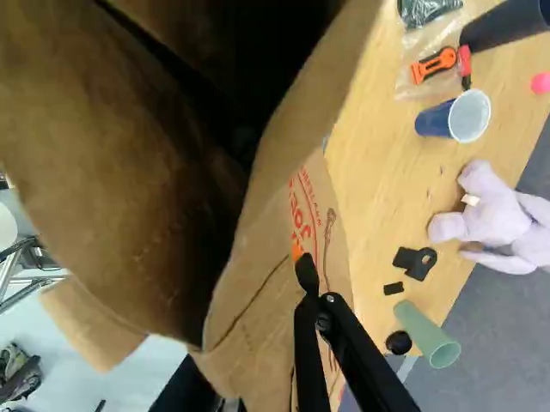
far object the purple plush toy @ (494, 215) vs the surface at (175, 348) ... the surface at (175, 348)
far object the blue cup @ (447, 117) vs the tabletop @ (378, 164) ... the tabletop
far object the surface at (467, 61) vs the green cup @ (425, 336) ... the green cup @ (425, 336)
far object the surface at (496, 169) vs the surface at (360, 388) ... the surface at (496, 169)
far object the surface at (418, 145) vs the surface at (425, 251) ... the surface at (425, 251)
